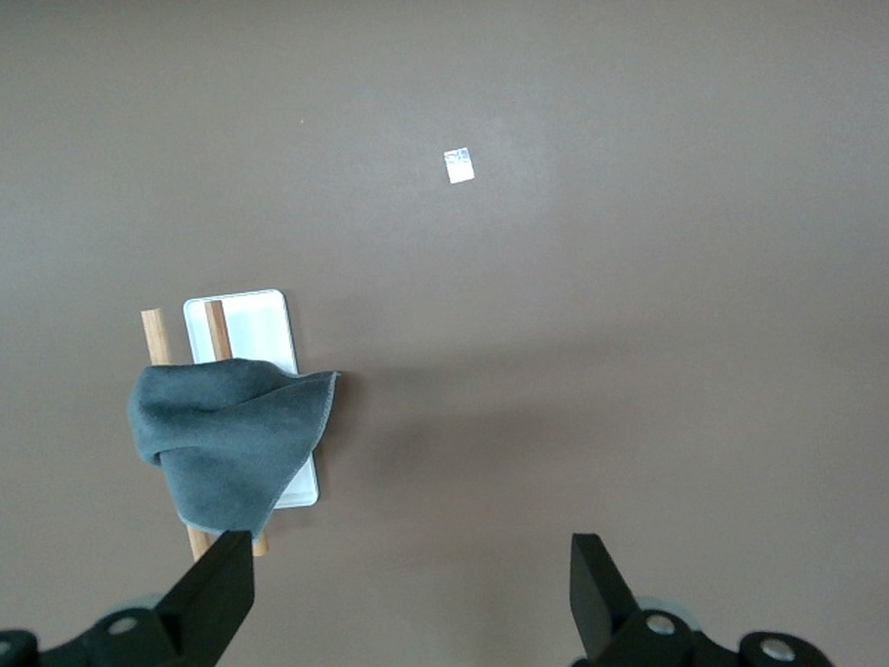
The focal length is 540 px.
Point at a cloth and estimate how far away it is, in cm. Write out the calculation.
Location: (229, 427)
Endpoints: (132, 430), (307, 458)
Apparent size = sqrt((307 - 132)^2 + (458 - 430)^2) = 177 px
Physical size: about 14.3 cm
Depth = focal length * physical size / apparent size = 540 * 14.3 / 177 = 43.6 cm
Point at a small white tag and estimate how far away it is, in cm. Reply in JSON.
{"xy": [459, 160], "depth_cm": 53.1}
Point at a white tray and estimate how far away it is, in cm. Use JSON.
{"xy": [257, 320], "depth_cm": 55.8}
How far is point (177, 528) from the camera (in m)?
0.608
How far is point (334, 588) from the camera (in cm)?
61.7
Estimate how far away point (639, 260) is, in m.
0.545
